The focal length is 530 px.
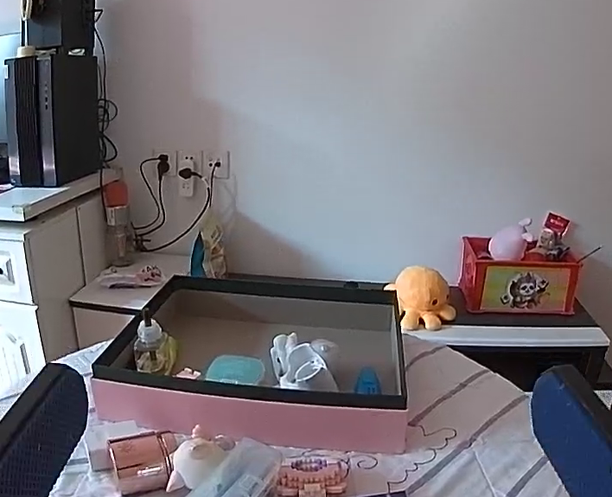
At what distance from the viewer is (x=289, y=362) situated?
1.630 feet

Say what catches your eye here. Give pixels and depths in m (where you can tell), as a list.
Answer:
- pink brick model (310, 474): 0.374 m
- teal case (233, 368): 0.492 m
- small clear bottle (154, 349)

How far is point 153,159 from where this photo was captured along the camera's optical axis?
163.9 centimetres

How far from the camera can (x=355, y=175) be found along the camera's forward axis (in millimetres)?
1589

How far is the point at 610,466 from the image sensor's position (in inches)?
2.96

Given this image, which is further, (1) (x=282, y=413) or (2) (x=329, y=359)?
(2) (x=329, y=359)

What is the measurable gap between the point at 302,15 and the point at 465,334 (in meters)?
1.019

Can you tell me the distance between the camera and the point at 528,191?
60.68 inches

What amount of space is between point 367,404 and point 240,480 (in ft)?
0.455

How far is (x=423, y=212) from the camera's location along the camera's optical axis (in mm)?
1596

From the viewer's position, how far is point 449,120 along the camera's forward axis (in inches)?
59.54

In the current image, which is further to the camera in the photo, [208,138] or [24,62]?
[208,138]

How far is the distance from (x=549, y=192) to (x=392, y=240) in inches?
20.50

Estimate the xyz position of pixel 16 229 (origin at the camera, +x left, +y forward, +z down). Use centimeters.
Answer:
(71.1, 117.6, -3.9)

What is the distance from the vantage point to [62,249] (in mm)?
1345

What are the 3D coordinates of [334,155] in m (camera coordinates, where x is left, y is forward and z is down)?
(-0.084, 1.580, -0.279)

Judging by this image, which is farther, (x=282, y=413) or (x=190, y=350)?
(x=190, y=350)

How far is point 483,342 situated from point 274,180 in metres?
0.782
